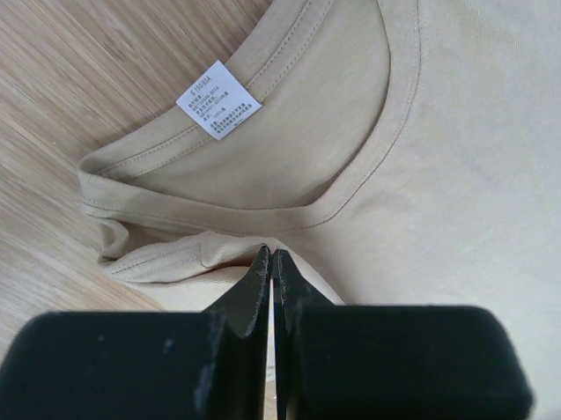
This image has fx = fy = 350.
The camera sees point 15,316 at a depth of 235mm.
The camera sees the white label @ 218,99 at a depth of 171mm.
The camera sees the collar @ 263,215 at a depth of 217mm.
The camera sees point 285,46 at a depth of 168mm.
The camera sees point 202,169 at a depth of 198mm.
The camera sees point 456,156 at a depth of 218mm.
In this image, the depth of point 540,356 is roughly 356mm.
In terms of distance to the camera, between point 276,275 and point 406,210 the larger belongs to point 406,210.
